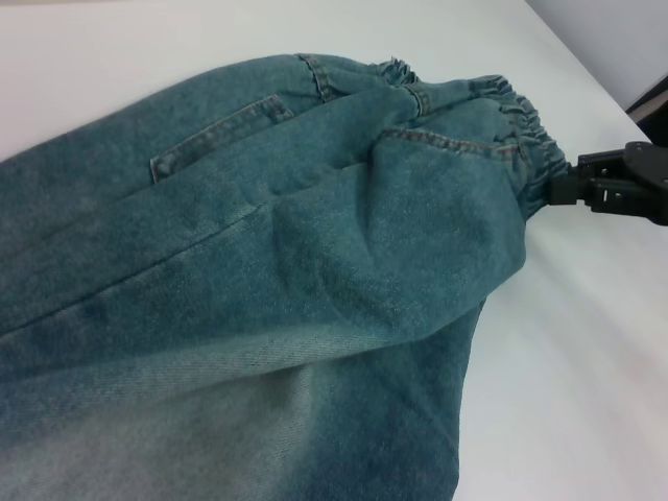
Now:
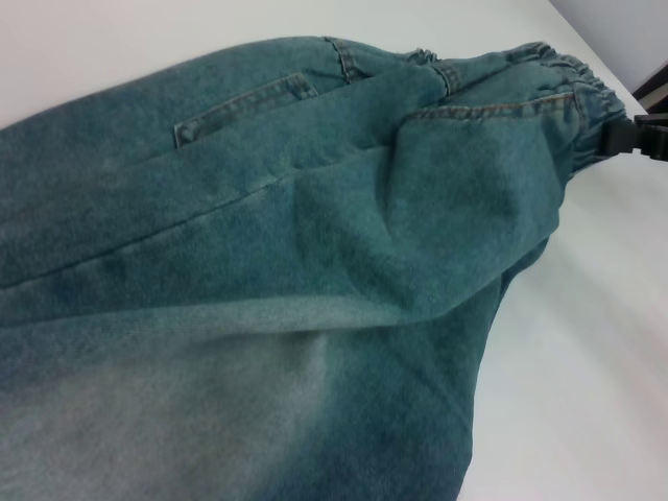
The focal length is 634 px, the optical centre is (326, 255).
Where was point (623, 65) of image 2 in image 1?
[616, 82]
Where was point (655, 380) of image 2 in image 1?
[648, 408]
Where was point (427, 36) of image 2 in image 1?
[417, 61]
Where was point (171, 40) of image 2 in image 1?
[158, 76]
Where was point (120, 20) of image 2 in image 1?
[106, 58]
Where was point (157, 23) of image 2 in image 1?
[143, 60]
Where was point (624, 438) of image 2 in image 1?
[616, 470]
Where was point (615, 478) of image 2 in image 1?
out of view
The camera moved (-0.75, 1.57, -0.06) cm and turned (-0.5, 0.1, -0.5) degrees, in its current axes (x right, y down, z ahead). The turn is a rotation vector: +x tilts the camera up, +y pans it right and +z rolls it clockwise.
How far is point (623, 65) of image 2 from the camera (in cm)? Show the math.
In image 1: (616, 82)
Lens distortion: small
With the camera's turn undone = (616, 82) rotated by (0.5, -0.1, 0.5) degrees = (617, 79)
Shift in y = 79 − 65 = 14 px
Pixels from centre = 79 − 255 = -176 px
Depth = (focal length × move down − pixels from centre × move ahead) / shift = (634 × 1.57 − (-176) × (-0.06)) / 14 = (995.38 − 10.56) / 14 = 984.82 / 14 = 70.3 cm
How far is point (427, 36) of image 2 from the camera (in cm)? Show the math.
In image 1: (417, 61)
Lens distortion: small
With the camera's turn undone = (417, 61) rotated by (0.5, -0.1, 0.5) degrees = (418, 56)
Shift in y = 56 − 36 = 20 px
Pixels from centre = 56 − 255 = -199 px
Depth = (focal length × move down − pixels from centre × move ahead) / shift = (634 × 1.57 − (-199) × (-0.06)) / 20 = (995.38 − 11.94) / 20 = 983.44 / 20 = 49.2 cm
